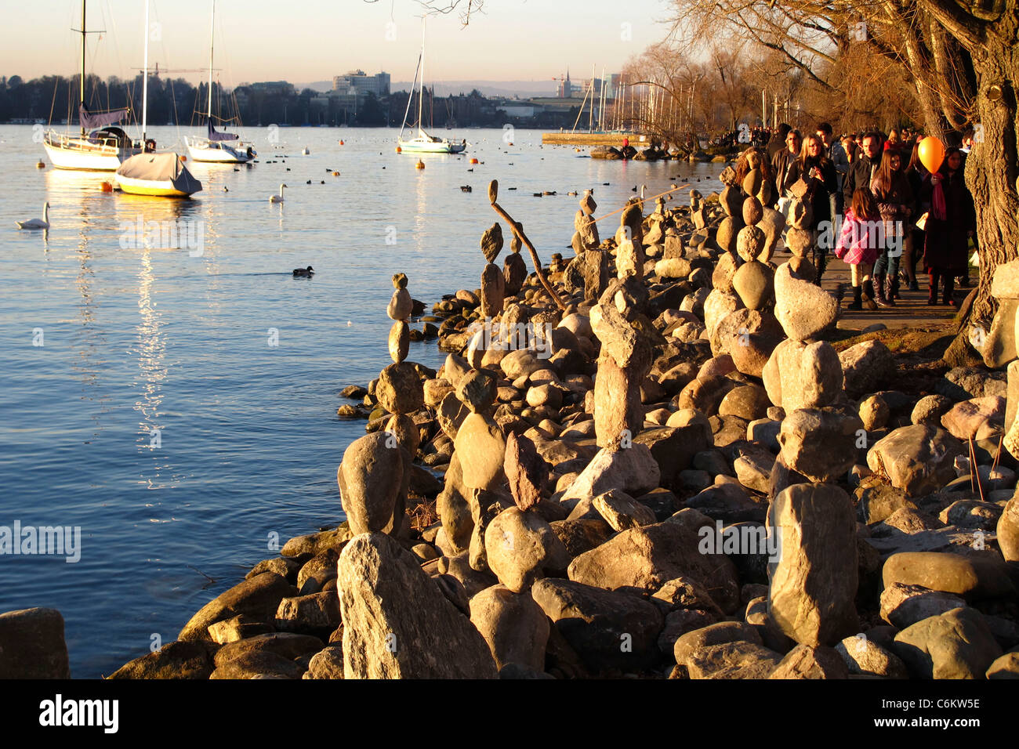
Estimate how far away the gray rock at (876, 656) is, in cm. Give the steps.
Edges: (844, 638), (905, 678)
Real size ≈ 31.8 cm
Size in the image = √((905 − 844)² + (678 − 638)²) = 73 px
Focal length ≈ 990 px
Distance from the camera = focal length × real size ÷ size in the image = 990 × 31.8 ÷ 73 = 431.3 cm
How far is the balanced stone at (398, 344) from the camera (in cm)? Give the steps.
Edges: (398, 320), (398, 363)
Real size ≈ 31.5 cm
Size in the image = 363 − 320 = 43 px
Distance from the camera = focal length × real size ÷ size in the image = 990 × 31.5 ÷ 43 = 725.2 cm
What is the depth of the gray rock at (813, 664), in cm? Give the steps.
Edges: (770, 674), (848, 674)
Real size ≈ 32.0 cm
Size in the image = 848 − 770 = 78 px
Distance from the camera = focal length × real size ÷ size in the image = 990 × 32.0 ÷ 78 = 406.2 cm
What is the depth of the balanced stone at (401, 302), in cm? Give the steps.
Edges: (400, 288), (400, 320)
Real size ≈ 23.5 cm
Size in the image = 320 − 288 = 32 px
Distance from the camera = focal length × real size ÷ size in the image = 990 × 23.5 ÷ 32 = 727.0 cm
